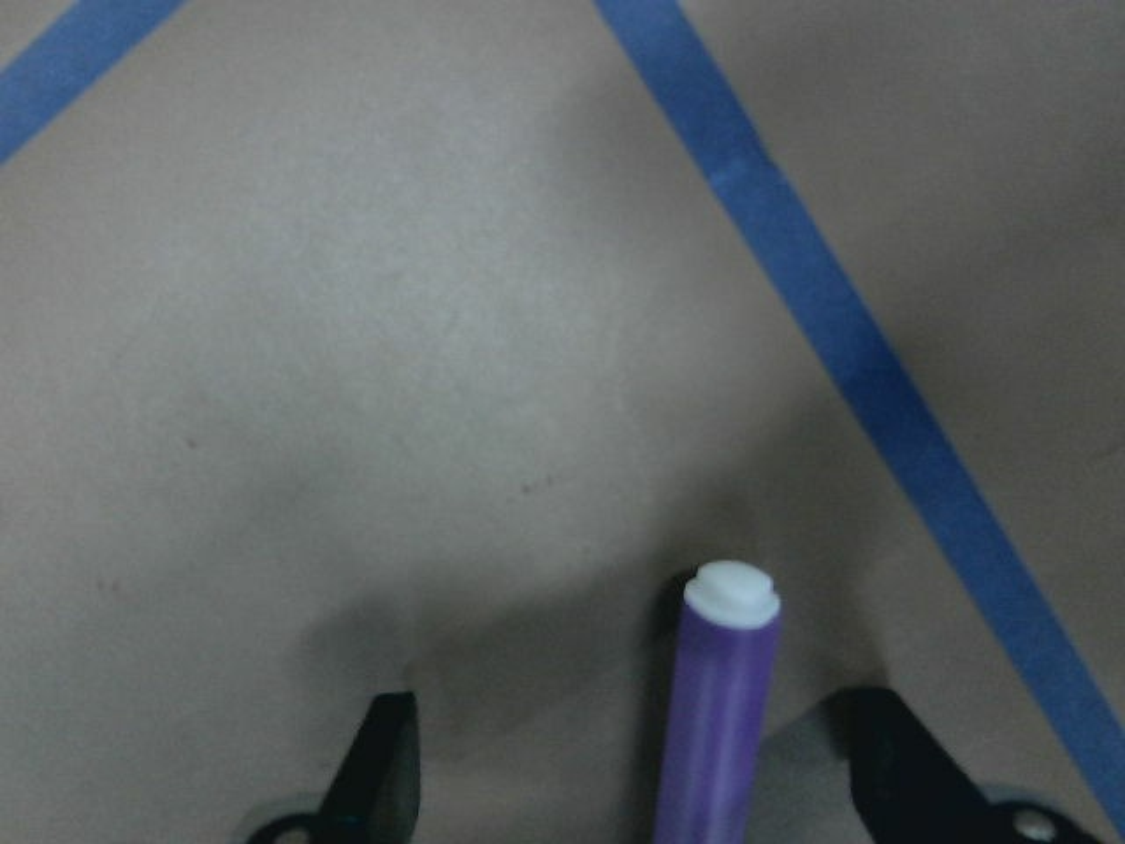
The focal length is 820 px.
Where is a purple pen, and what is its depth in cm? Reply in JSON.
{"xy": [732, 607], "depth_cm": 13.1}
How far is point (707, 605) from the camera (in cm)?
13.3
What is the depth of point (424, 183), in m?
0.127
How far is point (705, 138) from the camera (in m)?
0.123
